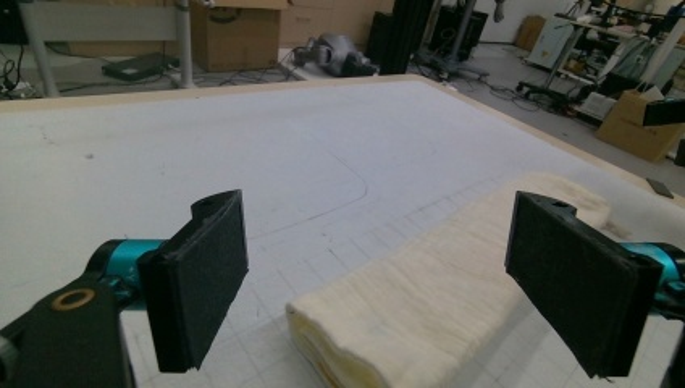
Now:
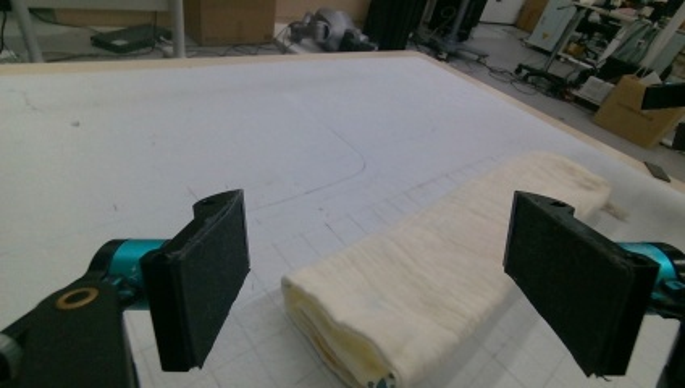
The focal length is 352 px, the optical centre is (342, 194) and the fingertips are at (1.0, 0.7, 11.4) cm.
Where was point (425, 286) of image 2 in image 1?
[426, 311]
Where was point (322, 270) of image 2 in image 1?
[325, 296]
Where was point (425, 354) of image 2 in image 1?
[426, 379]
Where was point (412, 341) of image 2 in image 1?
[413, 366]
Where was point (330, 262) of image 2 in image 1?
[333, 288]
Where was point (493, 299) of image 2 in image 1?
[494, 323]
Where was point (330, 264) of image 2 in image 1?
[333, 290]
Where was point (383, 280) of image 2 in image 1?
[385, 305]
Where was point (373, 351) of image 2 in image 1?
[374, 376]
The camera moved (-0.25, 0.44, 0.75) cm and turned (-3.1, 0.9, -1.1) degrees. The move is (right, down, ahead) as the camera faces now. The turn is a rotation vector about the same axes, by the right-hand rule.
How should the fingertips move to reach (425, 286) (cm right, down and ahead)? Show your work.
In image 1: (426, 311)
Lens distortion: small
With the camera's turn undone = (426, 311) rotated by (3.1, -0.9, 1.1) degrees = (417, 291)
Disparity in x = 417 - 425 = -8 px, too small to triangulate
Depth ~ 17.7 cm
Right of the camera = (x - centre x) * depth / focal length = (425 - 342) * 17.7 / 352 = 4.2 cm
Down from the camera = (y - centre y) * depth / focal length = (286 - 194) * 17.7 / 352 = 4.6 cm
From the fingertips = (right, down, depth) - fingertips = (4.2, 4.6, 17.7) - (1.0, 0.7, 11.4) = (3.2, 3.9, 6.3) cm
If I closed now, would that point be between the fingertips? no
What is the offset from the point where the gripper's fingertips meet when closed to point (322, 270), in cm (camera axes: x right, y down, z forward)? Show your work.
In image 1: (325, 296)
Lens distortion: small
With the camera's turn undone = (325, 296) rotated by (3.1, -0.9, 1.1) degrees = (318, 275)
Disparity in y = 275 - 270 = 5 px, too small to triangulate
Depth ~ 16.8 cm
Right of the camera = (x - centre x) * depth / focal length = (322 - 342) * 16.8 / 352 = -1.0 cm
Down from the camera = (y - centre y) * depth / focal length = (270 - 194) * 16.8 / 352 = 3.6 cm
From the fingertips = (right, down, depth) - fingertips = (-1.0, 3.6, 16.8) - (1.0, 0.7, 11.4) = (-2.0, 2.9, 5.4) cm
If I closed now, would that point be between the fingertips? no
